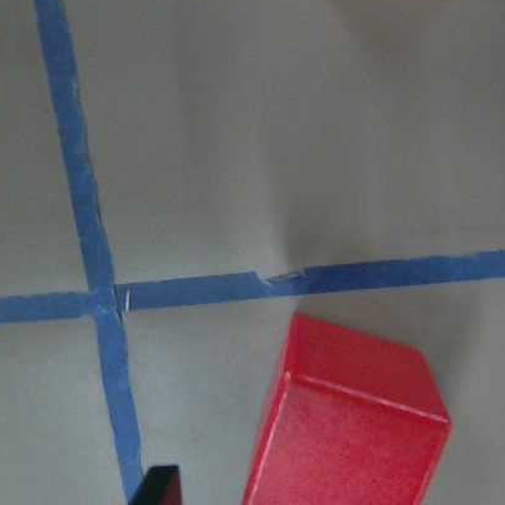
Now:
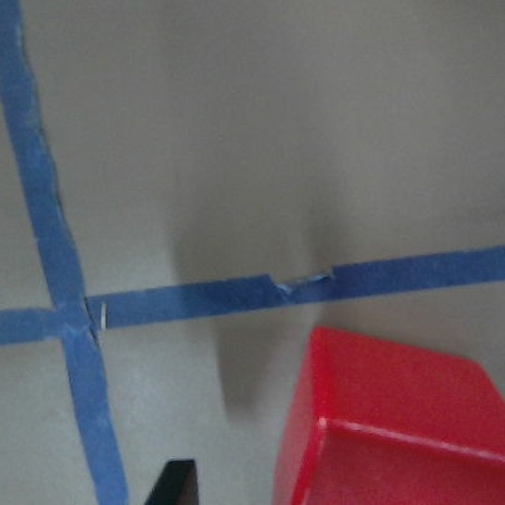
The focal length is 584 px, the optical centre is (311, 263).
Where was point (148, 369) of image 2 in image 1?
[160, 344]
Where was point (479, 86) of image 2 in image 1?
[417, 134]
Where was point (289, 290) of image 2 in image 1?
[271, 285]
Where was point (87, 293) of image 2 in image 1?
[116, 282]
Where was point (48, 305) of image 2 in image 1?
[86, 290]
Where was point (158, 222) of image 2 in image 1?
[173, 230]
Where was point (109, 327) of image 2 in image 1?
[132, 309]
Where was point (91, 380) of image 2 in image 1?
[115, 350]
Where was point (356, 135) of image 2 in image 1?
[324, 168]
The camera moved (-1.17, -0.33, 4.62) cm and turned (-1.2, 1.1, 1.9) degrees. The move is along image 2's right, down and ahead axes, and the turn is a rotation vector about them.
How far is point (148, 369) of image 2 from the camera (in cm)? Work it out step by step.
Same point in image 1: (160, 344)
Lens distortion: small
Without the rotation = (160, 344) rotated by (1.2, -1.1, -1.9) degrees = (151, 337)
Disparity in y = 337 − 369 = -32 px
Pixels from centre = 337 − 263 = 74 px
Depth = (focal length × move down − pixels from centre × move ahead) / disparity = (584 × (-0.33) − 74 × 4.62) / (-32) = (-192.72 − 341.88) / (-32) = -534.6 / (-32) = 16.7 cm
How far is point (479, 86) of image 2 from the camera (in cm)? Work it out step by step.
Same point in image 1: (417, 134)
Lens distortion: small
Without the rotation = (417, 134) rotated by (1.2, -1.1, -1.9) degrees = (401, 118)
Disparity in x = 401 − 479 = -78 px
Pixels from centre = 401 − 311 = 90 px
Depth = (focal length × move right − pixels from centre × move ahead) / disparity = (584 × (-1.17) − 90 × 4.62) / (-78) = (-683.28 − 415.8) / (-78) = -1099.08 / (-78) = 14.1 cm
